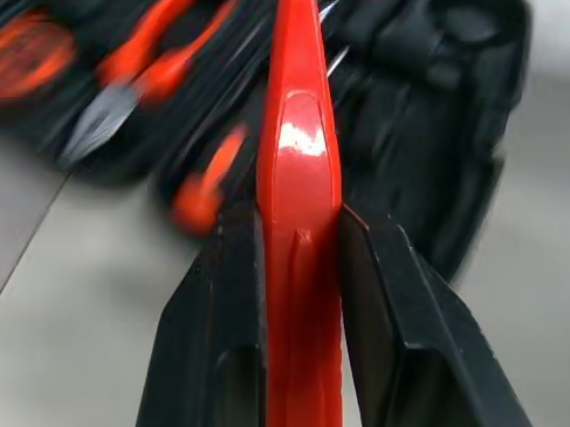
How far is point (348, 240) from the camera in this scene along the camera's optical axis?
0.085 m

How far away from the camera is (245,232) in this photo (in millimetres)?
81

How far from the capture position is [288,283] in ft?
0.292

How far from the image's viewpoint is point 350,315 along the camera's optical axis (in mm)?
81

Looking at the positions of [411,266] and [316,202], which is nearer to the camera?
[411,266]

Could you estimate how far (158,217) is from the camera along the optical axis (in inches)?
8.18

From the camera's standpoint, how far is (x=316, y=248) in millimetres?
91

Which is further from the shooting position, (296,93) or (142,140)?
(142,140)

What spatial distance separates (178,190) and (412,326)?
15.1 cm

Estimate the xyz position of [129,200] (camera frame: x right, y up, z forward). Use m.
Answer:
(-0.073, 0.006, 0.211)

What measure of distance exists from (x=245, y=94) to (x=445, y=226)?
4.36 inches

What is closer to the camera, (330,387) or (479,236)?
(330,387)

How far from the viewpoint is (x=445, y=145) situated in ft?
0.746

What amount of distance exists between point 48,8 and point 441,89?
0.703ft

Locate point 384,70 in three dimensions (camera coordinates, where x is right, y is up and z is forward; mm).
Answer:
(54, 78, 249)

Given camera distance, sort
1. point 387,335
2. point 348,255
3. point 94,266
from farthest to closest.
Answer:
point 94,266, point 348,255, point 387,335

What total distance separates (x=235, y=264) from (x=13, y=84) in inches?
7.70

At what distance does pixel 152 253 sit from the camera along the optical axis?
20.0 cm

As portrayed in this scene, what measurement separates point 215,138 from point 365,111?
78 mm

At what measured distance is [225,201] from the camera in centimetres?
19.4

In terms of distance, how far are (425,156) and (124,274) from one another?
0.149 m

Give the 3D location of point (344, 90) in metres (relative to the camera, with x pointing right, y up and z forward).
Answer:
(0.030, 0.063, 0.236)

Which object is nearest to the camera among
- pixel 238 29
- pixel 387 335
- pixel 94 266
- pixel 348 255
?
pixel 387 335
